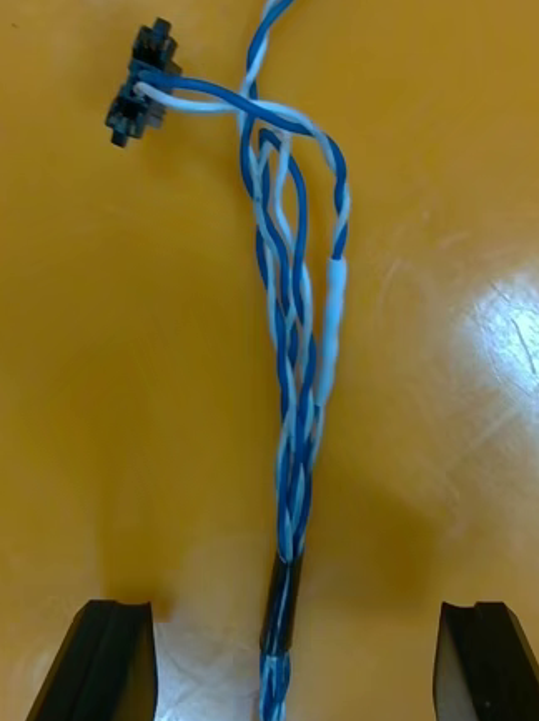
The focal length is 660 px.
The spot at <288, 192> has a depth from the camera of 3.6 inches.
From the viewpoint of this photo, the spot at <70, 47> is 3.3 inches away.
The depth of the spot at <523, 332> is 4.0 inches.
